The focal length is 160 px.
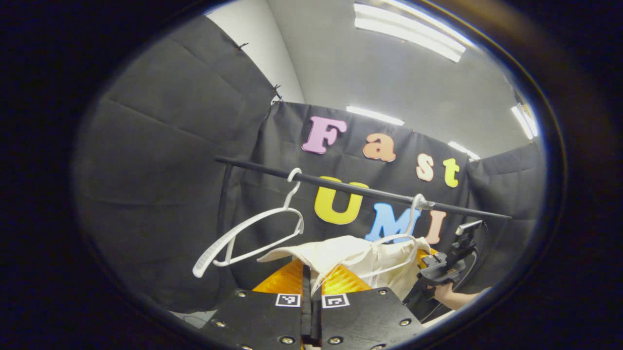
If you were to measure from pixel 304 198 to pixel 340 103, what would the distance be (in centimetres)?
266.2

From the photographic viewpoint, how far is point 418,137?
3.479 ft

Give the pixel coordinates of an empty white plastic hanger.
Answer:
(248, 233)

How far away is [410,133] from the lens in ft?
3.542

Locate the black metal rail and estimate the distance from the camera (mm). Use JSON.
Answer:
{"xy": [340, 185], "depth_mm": 315}

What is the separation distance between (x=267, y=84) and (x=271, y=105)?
0.827ft

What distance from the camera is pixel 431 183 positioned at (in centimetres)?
95.1

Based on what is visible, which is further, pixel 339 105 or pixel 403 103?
pixel 339 105

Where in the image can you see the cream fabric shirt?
(340,255)

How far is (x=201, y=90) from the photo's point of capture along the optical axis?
55.5 centimetres

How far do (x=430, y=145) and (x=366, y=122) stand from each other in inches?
24.79

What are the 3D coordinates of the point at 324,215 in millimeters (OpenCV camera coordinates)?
(82, 272, 964)

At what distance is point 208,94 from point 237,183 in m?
0.705

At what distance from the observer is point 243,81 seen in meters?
0.856

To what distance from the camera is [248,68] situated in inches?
33.65

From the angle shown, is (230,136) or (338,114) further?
(338,114)

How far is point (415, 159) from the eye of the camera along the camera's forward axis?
1011 mm

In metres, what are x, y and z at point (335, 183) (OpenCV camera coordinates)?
(0.049, 0.013, 0.319)

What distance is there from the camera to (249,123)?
1.060 metres

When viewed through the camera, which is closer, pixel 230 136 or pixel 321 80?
pixel 230 136
